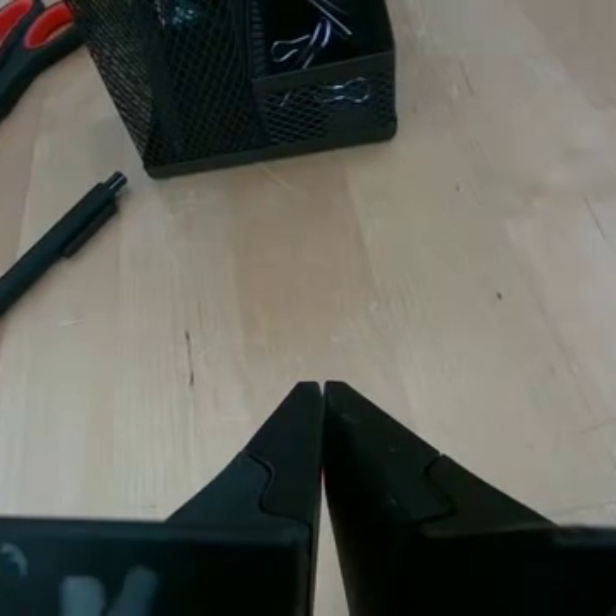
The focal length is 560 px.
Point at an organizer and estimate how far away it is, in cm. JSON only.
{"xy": [221, 108], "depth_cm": 20.7}
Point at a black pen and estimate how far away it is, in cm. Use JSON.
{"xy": [84, 219], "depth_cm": 22.5}
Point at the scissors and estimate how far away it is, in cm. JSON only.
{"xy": [31, 35], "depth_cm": 30.7}
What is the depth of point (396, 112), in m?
0.23
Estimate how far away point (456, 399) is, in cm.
15.7
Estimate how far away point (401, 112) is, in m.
0.22
